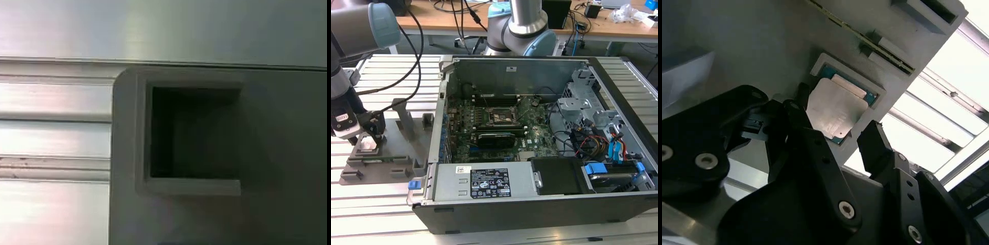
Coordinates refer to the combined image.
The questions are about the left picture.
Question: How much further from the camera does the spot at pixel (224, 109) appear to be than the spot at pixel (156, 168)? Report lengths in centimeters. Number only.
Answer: 2.9

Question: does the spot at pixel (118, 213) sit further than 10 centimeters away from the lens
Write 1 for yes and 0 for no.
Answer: 1

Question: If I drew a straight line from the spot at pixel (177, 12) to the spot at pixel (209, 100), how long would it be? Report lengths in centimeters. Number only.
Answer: 4.4

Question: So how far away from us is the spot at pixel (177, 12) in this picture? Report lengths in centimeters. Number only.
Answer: 18.2

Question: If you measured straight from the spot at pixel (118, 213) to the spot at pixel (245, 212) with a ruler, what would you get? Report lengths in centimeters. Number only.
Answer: 5.0

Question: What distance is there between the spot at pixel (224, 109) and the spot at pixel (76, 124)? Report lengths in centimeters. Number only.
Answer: 6.1

